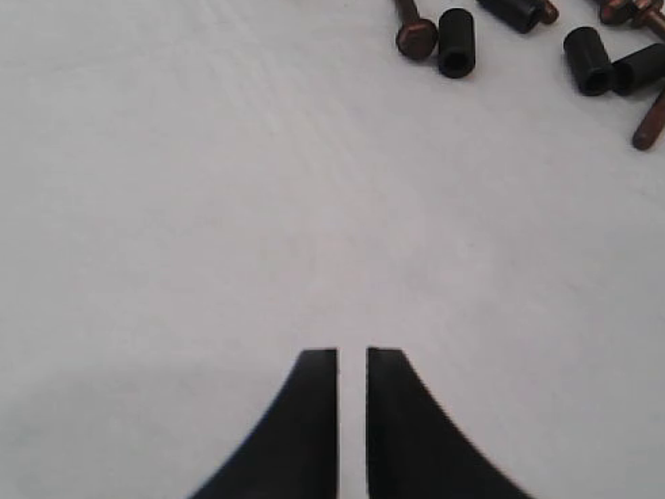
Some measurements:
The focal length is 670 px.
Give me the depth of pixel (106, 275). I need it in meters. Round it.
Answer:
0.21 meters
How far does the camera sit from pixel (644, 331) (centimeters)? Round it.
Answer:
24 centimeters
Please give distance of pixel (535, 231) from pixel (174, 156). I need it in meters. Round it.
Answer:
0.14 meters
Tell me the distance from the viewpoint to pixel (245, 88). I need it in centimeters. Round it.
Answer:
28 centimeters
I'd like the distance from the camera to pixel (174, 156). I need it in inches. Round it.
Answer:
10 inches
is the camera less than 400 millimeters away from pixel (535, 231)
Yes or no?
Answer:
yes
